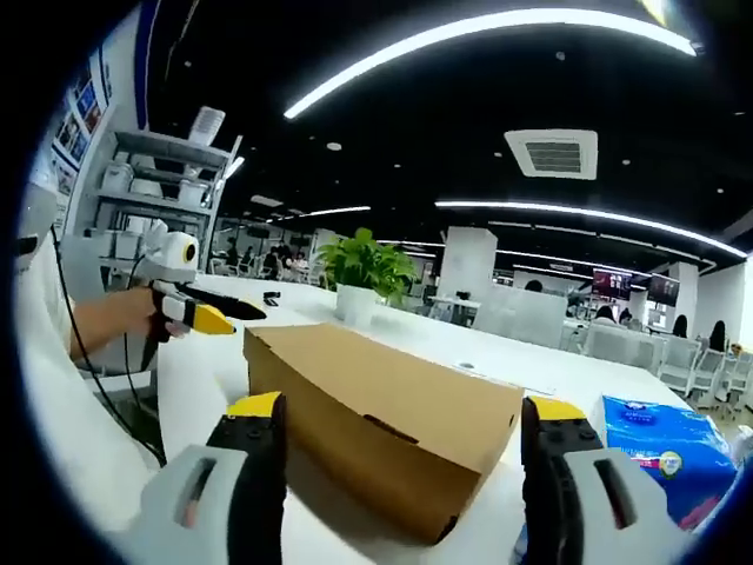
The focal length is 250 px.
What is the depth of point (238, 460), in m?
0.050
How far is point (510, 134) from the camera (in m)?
1.856
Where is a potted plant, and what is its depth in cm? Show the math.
Pixel: (367, 270)
Edge pixels: (337, 289), (407, 255)
Apparent size = sqrt((407 - 337)^2 + (289 - 255)^2) = 78 px
True size ≈ 27.6 cm
Distance = focal length * true size / apparent size = 250 * 27.6 / 78 = 88.5 cm
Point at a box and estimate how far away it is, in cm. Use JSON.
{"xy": [412, 432], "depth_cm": 13.1}
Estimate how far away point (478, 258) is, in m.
5.142
